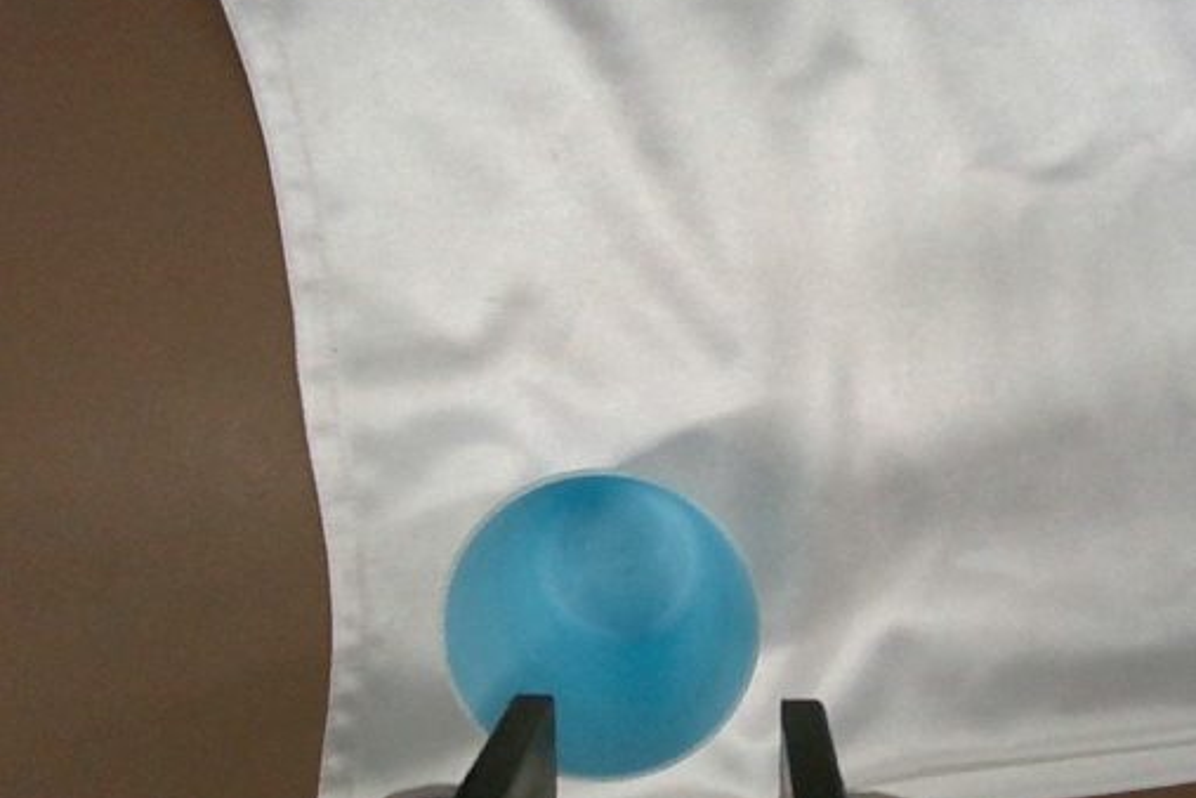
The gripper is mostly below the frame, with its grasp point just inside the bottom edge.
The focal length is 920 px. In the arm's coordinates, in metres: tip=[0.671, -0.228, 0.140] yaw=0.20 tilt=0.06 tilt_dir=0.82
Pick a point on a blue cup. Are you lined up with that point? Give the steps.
Blue cup: pixel (602, 622)
Spot straight below the gripper: (670, 654)
Offset right in the image: about -0.018 m
Offset up in the image: about 0.009 m
Image right, in the arm's axes = (cos(yaw), sin(yaw)) = (cos(0.20), sin(0.20)) = (0.980, 0.199)
Image up, in the arm's axes = (-sin(yaw), cos(yaw)) = (-0.199, 0.980)
Move = offset right * image right + offset up * image up = -0.018 * (0.980, 0.199) + 0.009 * (-0.199, 0.980) = (-0.019, 0.005) m
New position = tip + move = (0.671, -0.228) + (-0.019, 0.005) = (0.652, -0.223) m
Length of the move = sqrt((-0.019)^2 + 0.005^2) = 0.01965 m
Lined up (within 0.02 m)? 0.01965 < 0.02, so yes
